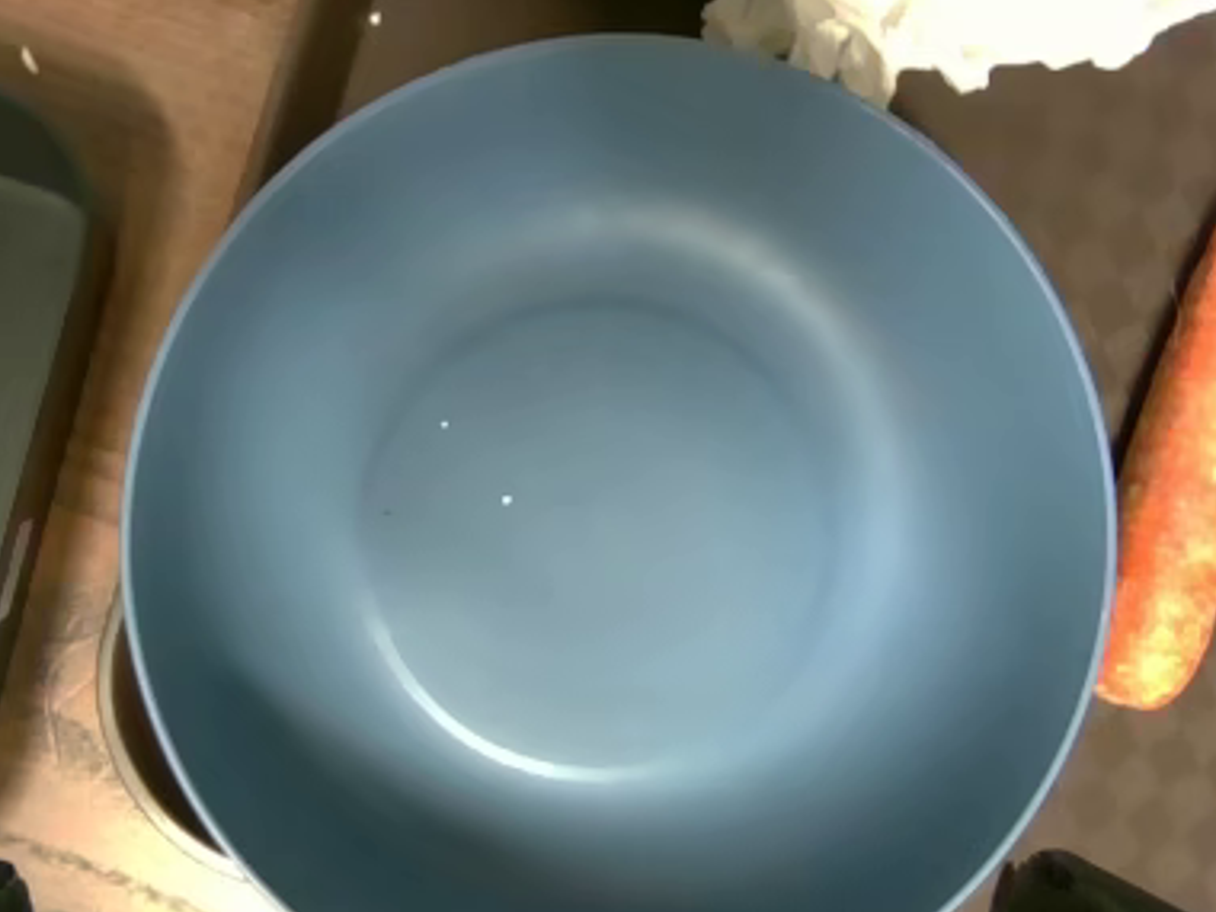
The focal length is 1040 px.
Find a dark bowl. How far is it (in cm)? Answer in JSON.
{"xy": [619, 484], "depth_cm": 25.2}
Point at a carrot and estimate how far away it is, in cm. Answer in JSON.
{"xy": [1188, 452], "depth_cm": 24.4}
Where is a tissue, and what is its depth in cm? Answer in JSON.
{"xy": [862, 27], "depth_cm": 23.5}
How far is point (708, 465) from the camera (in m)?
0.254
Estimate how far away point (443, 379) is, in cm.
24.5
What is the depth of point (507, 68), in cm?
20.1
